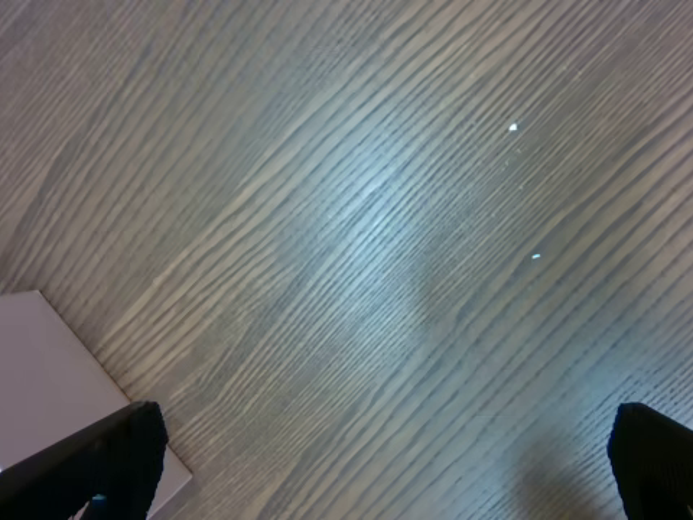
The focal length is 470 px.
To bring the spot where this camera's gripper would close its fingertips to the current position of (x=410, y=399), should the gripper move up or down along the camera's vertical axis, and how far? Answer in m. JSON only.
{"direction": "down", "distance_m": 0.059}

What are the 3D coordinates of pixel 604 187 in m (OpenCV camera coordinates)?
(0.158, -0.045, 0.275)

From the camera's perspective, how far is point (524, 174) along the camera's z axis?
0.936 feet

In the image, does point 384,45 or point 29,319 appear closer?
point 384,45

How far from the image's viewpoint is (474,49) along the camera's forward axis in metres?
0.29

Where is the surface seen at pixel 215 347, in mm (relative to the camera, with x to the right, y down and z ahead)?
(-92, 62, 341)

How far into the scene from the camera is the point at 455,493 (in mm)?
308

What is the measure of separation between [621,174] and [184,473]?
36.0cm

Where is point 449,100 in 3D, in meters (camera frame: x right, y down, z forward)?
(0.066, -0.101, 0.293)

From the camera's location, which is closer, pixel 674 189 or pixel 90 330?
pixel 674 189

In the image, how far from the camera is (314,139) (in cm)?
31.5

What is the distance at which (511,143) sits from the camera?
0.29 metres

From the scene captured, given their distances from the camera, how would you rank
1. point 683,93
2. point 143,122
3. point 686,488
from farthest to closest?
point 143,122, point 683,93, point 686,488

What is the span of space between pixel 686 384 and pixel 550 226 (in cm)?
12.8

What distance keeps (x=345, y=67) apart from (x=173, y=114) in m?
0.13

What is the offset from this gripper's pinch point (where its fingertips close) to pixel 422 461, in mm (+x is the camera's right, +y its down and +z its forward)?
(45, 101, 217)

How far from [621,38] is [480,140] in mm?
102

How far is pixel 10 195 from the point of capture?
14.65 inches

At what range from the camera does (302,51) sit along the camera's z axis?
313 millimetres

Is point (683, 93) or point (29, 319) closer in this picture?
point (683, 93)

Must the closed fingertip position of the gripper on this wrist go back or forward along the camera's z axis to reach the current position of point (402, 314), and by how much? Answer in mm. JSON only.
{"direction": "forward", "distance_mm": 214}

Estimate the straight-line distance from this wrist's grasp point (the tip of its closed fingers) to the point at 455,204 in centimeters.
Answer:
22.3

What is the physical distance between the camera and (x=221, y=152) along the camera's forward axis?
331mm

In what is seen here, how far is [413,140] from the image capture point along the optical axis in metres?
0.30

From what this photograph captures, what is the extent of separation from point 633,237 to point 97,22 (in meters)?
0.39

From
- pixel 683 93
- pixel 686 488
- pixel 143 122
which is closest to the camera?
pixel 686 488

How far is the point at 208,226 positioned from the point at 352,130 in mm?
121
